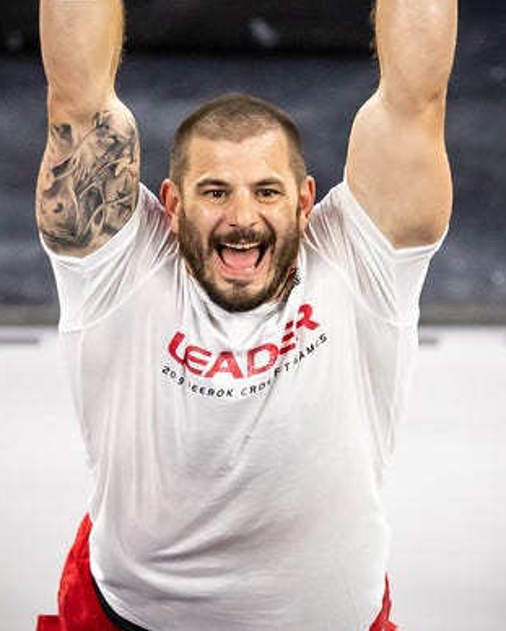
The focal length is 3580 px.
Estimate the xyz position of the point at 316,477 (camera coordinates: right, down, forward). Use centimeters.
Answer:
(11, 29, 639)

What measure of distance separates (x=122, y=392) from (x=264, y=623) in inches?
24.2

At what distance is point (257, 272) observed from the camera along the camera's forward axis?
6.09 metres

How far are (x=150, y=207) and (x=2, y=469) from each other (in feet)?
15.1

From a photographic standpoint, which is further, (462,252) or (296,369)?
(462,252)

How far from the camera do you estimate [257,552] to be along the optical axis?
6.56m

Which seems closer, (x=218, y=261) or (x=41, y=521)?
(x=218, y=261)

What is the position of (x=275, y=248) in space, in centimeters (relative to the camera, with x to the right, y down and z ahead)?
(4, -11, 606)

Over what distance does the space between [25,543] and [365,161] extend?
15.0 feet

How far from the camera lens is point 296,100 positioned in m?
13.6

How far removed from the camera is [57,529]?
35.1ft

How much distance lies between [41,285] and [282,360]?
620 centimetres

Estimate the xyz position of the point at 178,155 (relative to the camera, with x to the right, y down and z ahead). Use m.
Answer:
(-0.13, -0.27, 6.12)

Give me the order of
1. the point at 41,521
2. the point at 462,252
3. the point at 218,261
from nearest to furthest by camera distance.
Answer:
the point at 218,261, the point at 41,521, the point at 462,252

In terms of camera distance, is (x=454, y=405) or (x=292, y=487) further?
(x=454, y=405)

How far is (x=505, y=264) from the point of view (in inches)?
494

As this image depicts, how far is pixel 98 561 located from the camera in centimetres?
691

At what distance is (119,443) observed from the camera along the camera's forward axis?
6.47m

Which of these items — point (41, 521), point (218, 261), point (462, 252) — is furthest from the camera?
point (462, 252)

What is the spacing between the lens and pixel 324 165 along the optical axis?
12.9 meters

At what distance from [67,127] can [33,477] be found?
16.1 ft

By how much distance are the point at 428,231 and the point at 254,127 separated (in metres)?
0.39

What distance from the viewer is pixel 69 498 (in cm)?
1087
